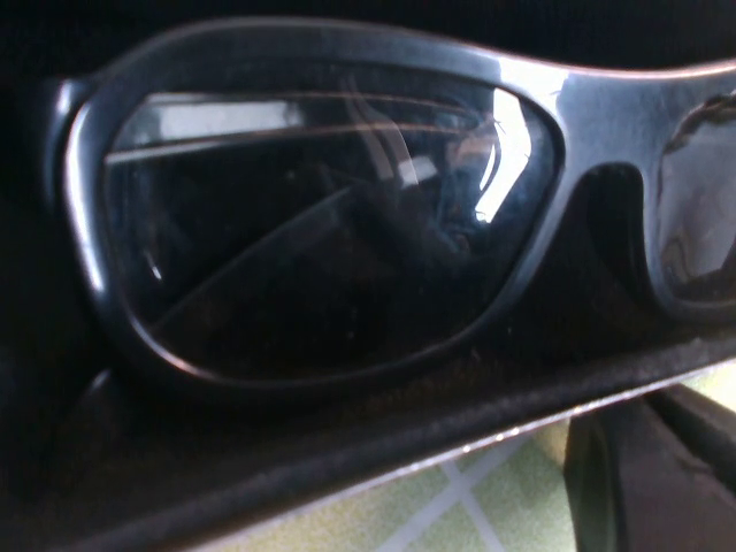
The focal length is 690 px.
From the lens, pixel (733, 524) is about seven centimetres away.
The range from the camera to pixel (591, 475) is ten centimetres.
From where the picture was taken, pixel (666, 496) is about eight centimetres away.
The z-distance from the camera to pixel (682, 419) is ten centimetres.
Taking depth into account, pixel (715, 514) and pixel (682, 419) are two centimetres apart.
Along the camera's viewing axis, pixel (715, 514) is seven centimetres out.
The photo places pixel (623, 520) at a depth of seven centimetres.
